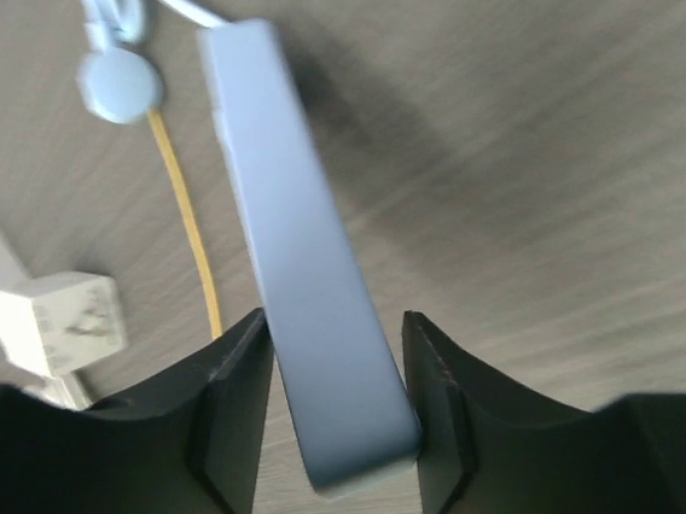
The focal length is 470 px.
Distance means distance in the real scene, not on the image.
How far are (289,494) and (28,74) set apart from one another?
1.140ft

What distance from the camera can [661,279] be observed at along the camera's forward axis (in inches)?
5.99

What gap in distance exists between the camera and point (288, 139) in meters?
0.147

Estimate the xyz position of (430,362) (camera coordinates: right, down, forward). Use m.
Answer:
(0.019, 0.023, 0.100)

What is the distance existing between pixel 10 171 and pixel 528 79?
1.390ft

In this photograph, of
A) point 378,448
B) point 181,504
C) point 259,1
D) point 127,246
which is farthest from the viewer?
point 127,246

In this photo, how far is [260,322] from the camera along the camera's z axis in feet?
0.417

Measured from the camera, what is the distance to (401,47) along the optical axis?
0.598ft

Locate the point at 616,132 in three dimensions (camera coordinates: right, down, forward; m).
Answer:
(0.087, -0.040, 0.149)

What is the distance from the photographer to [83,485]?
49 millimetres

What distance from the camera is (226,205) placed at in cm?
26.0

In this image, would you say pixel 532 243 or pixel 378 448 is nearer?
pixel 378 448

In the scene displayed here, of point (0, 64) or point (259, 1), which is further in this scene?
point (0, 64)

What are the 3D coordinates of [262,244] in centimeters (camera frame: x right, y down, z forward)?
(-2.2, -0.3, 13.1)

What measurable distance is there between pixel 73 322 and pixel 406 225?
25.8 centimetres

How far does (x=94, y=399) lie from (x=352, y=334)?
0.396 meters

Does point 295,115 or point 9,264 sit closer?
point 295,115

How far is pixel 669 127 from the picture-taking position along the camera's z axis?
0.141 metres

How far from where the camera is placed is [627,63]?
5.65 inches

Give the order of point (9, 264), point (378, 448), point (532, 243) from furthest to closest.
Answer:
point (9, 264)
point (532, 243)
point (378, 448)

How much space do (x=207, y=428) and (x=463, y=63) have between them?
5.92 inches

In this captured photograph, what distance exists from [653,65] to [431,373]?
0.387 ft

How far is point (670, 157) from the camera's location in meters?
0.143
